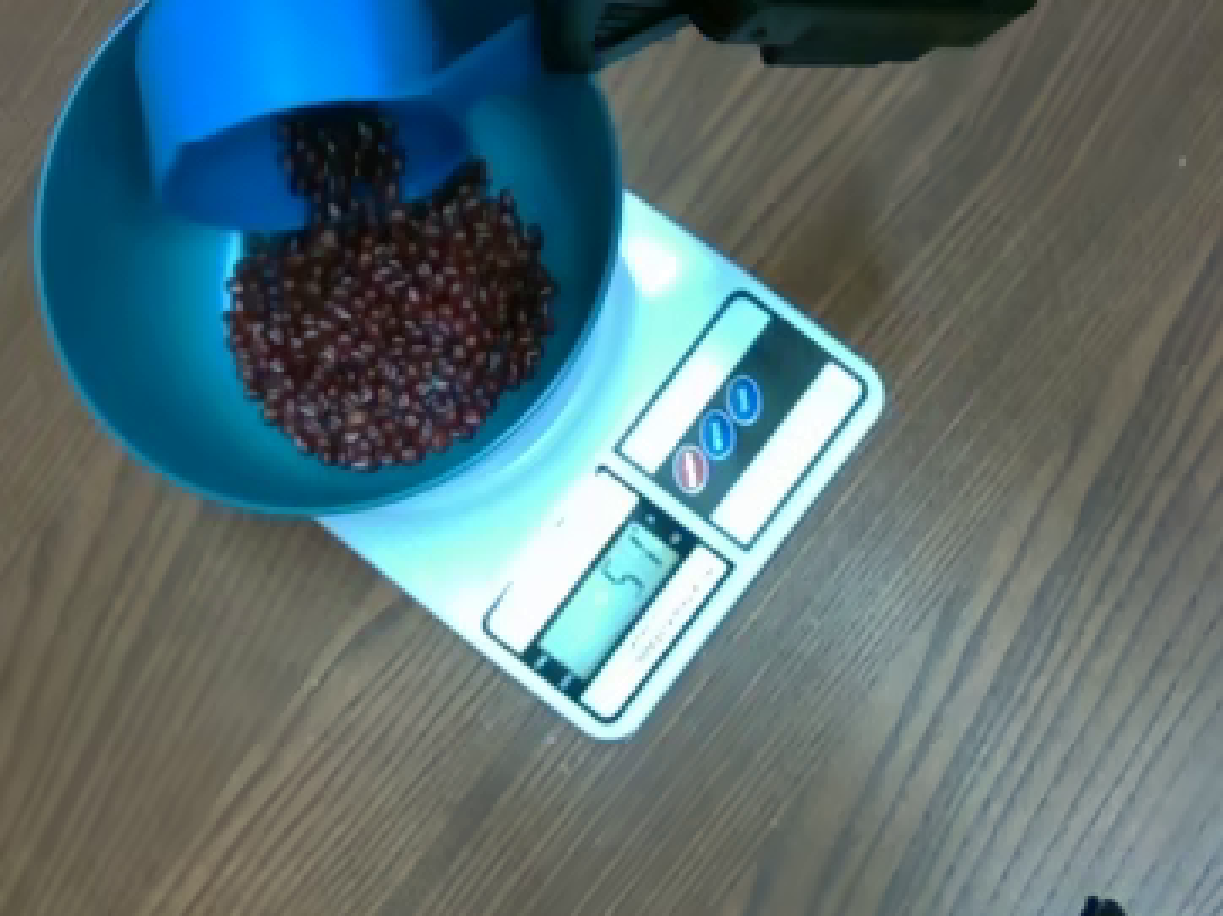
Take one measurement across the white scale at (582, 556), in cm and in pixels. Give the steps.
Actual size ~ 15.1 cm
Edge pixels: (468, 641), (755, 282)
Apparent size = sqrt((755 - 468)**2 + (641 - 282)**2) = 460 px
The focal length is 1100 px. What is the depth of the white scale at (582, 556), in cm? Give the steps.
Depth = focal length * actual size / apparent size = 1100 * 15.1 / 460 = 36.1 cm
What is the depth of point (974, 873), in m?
0.357
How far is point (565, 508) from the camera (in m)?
0.365
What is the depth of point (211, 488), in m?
0.301
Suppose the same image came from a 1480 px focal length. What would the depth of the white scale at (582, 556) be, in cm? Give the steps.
Depth = focal length * actual size / apparent size = 1480 * 15.1 / 460 = 48.6 cm
